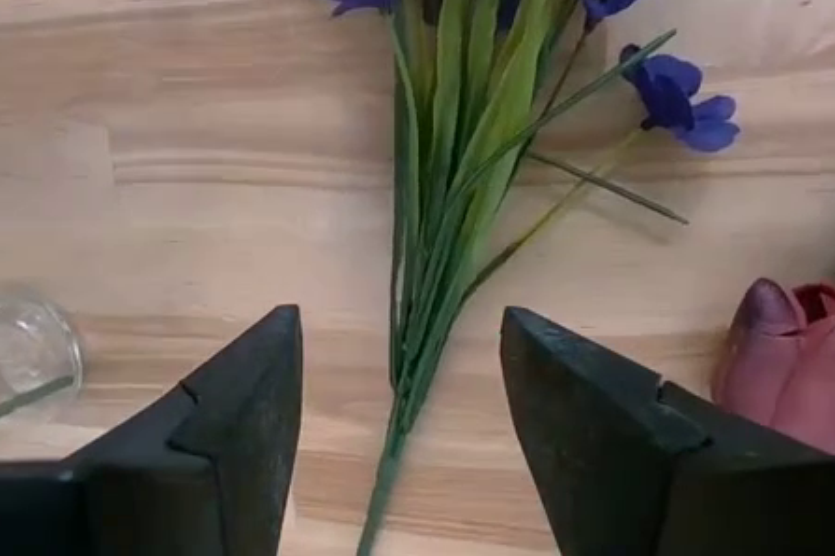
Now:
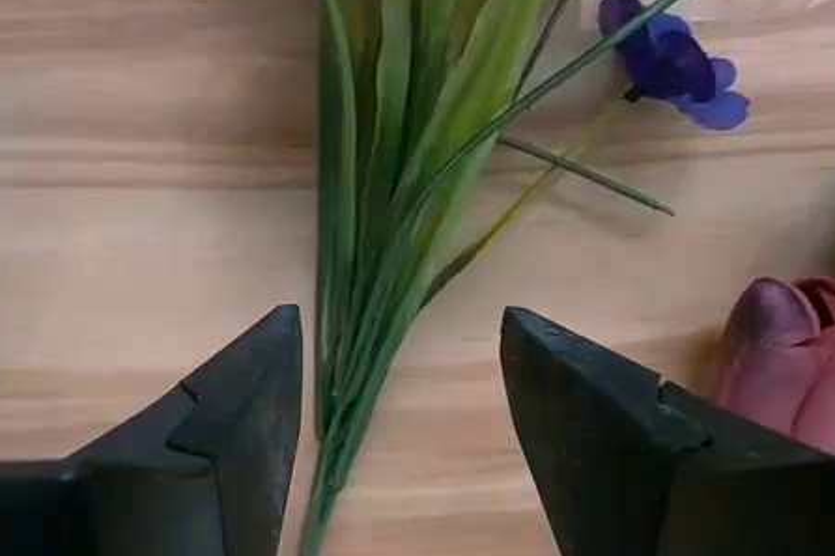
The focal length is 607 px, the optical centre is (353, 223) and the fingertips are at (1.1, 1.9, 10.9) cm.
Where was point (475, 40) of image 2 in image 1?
[501, 84]
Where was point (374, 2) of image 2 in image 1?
[434, 57]
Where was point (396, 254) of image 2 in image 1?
[446, 239]
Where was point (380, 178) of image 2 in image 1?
[443, 183]
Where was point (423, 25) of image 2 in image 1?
[469, 73]
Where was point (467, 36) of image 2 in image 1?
[499, 81]
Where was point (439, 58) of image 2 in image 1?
[481, 97]
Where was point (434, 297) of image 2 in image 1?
[489, 282]
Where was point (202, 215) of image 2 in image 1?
[322, 208]
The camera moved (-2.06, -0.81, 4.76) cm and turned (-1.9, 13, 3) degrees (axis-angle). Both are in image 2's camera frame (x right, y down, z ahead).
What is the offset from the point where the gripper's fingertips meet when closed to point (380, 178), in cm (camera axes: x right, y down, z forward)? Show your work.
Match in image 1: (443, 183)
Lens distortion: small
Corrected for the turn = (443, 183) rotated by (1.9, -13, -3) degrees = (302, 162)
Parallax in x = 302 - 380 = -78 px
Pixels from centre = 302 - 353 = -51 px
Depth = (focal length · move right - pixels from centre · move ahead) / parallax = (607 · (-2.06) - (-51) · 4.76) / (-78) = (-1250.42 - (-242.76)) / (-78) = -1007.66 / (-78) = 12.9 cm
Right of the camera = (x - centre x) · depth / focal length = (380 - 353) · 12.9 / 607 = 0.6 cm
Down from the camera = (y - centre y) · depth / focal length = (178 - 223) · 12.9 / 607 = -1.0 cm
Offset = (right, down, depth) - fingertips = (0.6, -1.0, 12.9) - (1.1, 1.9, 10.9) = (-0.5, -2.9, 2.0) cm
Between the fingers? no
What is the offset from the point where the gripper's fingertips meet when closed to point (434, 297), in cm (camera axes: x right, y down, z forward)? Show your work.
Match in image 1: (489, 282)
Lens distortion: small
Corrected for the turn = (489, 282) rotated by (1.9, -13, -3) degrees = (351, 257)
Parallax in x = 351 - 434 = -83 px
Pixels from centre = 351 - 353 = -2 px
Depth = (focal length · move right - pixels from centre · move ahead) / parallax = (607 · (-2.06) - (-2) · 4.76) / (-83) = (-1250.42 - (-9.52)) / (-83) = -1240.9 / (-83) = 15.0 cm
Right of the camera = (x - centre x) · depth / focal length = (434 - 353) · 15.0 / 607 = 2.0 cm
Down from the camera = (y - centre y) · depth / focal length = (297 - 223) · 15.0 / 607 = 1.8 cm
Offset = (right, down, depth) - fingertips = (2.0, 1.8, 15.0) - (1.1, 1.9, 10.9) = (0.9, -0.1, 4.1) cm
Between the fingers? no
